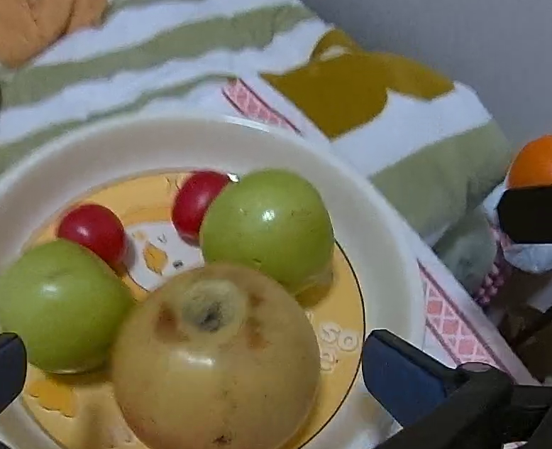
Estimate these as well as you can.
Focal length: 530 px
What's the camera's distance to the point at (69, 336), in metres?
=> 0.175 metres.
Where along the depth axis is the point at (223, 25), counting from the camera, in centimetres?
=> 71.2 centimetres.
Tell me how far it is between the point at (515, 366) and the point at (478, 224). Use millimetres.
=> 414 millimetres.
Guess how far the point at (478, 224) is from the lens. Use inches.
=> 24.1 inches.
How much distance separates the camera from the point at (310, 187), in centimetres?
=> 22.1 centimetres.
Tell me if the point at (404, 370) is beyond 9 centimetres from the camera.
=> Yes.
